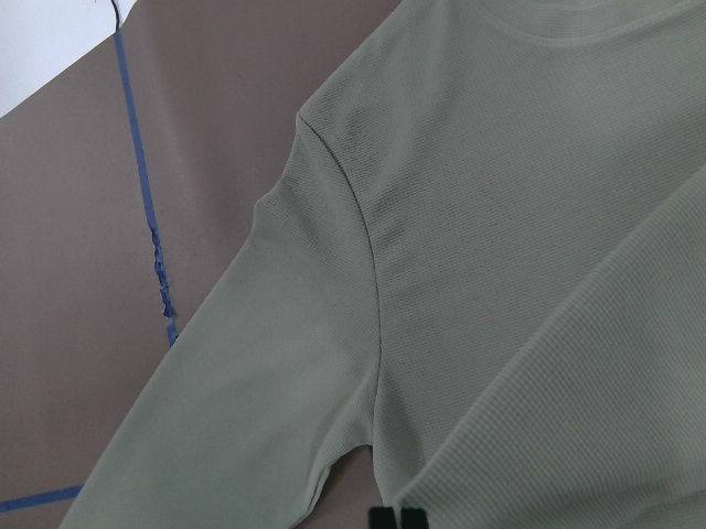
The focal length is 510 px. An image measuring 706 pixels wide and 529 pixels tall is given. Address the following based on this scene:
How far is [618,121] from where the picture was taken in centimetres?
28.5

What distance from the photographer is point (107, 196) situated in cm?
47.0

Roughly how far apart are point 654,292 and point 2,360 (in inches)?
22.96

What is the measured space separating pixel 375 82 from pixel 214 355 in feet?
0.782

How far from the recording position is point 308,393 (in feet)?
1.181

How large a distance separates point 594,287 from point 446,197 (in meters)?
0.143

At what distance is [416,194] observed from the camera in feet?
1.097

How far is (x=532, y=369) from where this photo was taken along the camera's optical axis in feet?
0.602

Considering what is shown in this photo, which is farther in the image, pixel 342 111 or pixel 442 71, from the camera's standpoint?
pixel 342 111

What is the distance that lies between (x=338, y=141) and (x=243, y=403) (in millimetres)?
207

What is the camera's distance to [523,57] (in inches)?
12.23

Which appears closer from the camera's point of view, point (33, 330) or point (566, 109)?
point (566, 109)

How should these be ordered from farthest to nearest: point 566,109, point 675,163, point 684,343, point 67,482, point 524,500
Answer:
point 67,482 > point 566,109 > point 675,163 > point 684,343 > point 524,500

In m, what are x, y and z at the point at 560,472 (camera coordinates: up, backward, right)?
(-0.075, -0.182, 0.074)

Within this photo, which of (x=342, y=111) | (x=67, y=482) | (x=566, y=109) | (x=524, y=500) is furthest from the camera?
(x=67, y=482)

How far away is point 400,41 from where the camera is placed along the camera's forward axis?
35.0 cm

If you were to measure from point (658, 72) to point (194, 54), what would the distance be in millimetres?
348

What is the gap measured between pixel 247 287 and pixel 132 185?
15.9 cm

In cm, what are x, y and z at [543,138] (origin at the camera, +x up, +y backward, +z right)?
(7.4, -30.2, 11.2)

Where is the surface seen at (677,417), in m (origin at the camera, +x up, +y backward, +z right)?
(-0.063, -0.208, 0.133)

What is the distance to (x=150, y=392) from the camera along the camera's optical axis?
0.425 meters

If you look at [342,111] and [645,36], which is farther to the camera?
[342,111]

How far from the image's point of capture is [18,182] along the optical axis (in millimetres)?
534
